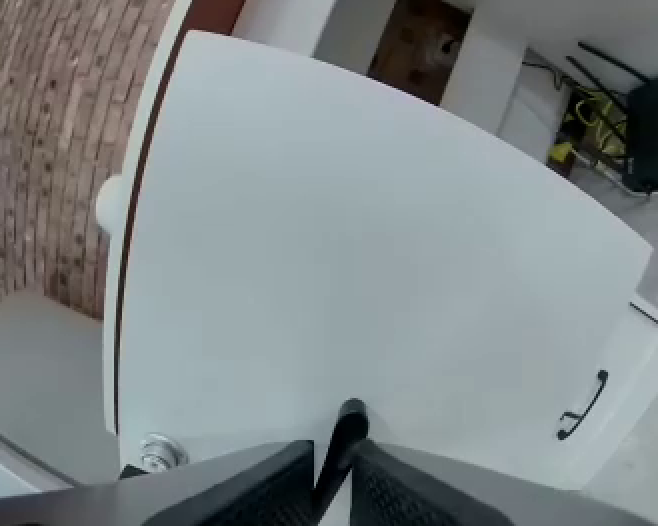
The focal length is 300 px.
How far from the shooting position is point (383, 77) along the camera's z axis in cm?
69.9

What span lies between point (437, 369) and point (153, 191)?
120mm

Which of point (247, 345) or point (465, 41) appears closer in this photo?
point (247, 345)

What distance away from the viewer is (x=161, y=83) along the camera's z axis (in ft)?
0.601

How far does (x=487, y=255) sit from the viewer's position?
0.332 feet

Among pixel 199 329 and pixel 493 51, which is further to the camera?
pixel 493 51

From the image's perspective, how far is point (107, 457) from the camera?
0.416m

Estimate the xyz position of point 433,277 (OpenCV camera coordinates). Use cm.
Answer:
(3.6, 0.5, 10.1)

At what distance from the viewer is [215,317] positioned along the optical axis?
99mm

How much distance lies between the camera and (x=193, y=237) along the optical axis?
0.097 metres

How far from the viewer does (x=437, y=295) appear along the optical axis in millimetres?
102

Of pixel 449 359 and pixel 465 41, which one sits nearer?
pixel 449 359

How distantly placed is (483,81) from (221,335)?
2.460 feet

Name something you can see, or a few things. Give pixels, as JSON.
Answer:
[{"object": "key tag", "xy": [345, 431]}]

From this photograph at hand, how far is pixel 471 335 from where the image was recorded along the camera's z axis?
104 mm

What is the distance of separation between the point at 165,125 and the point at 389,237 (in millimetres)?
85

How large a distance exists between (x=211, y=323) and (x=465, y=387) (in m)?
0.099

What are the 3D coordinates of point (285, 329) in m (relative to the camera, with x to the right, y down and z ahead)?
(-0.015, 0.022, 0.101)
